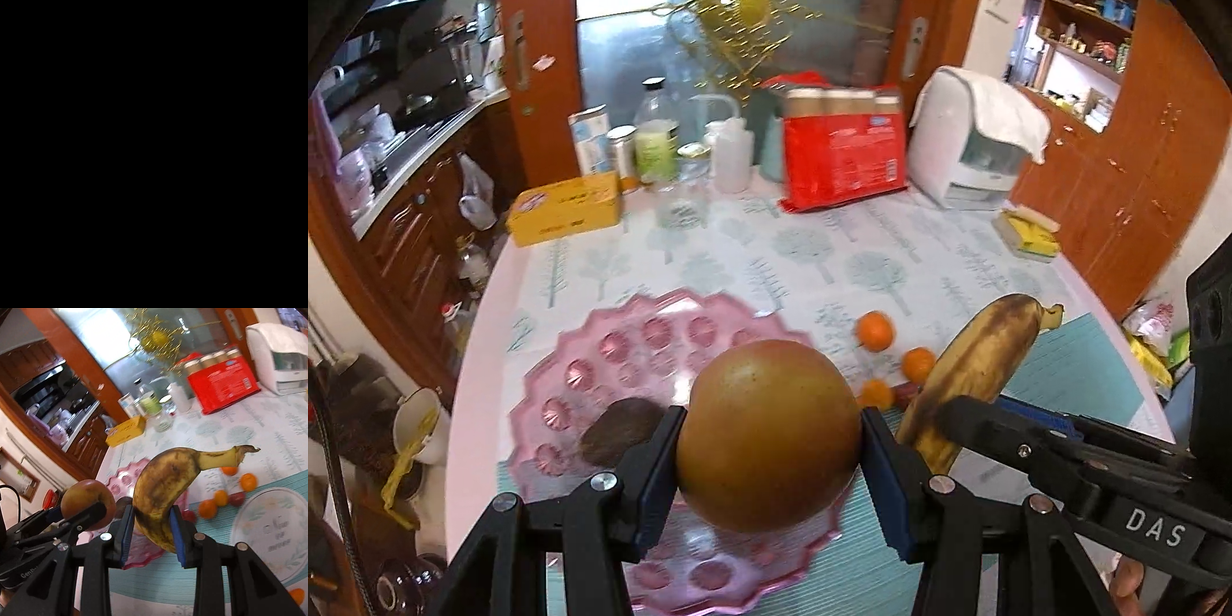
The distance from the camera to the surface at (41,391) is 1.428m.
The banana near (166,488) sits 0.101m from the camera.
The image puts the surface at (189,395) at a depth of 0.635m.
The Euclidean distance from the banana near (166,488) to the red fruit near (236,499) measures 0.212m.
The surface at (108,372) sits 0.586m from the camera.
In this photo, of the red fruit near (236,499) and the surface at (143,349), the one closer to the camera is the red fruit near (236,499).
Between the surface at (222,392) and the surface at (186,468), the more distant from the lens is the surface at (222,392).
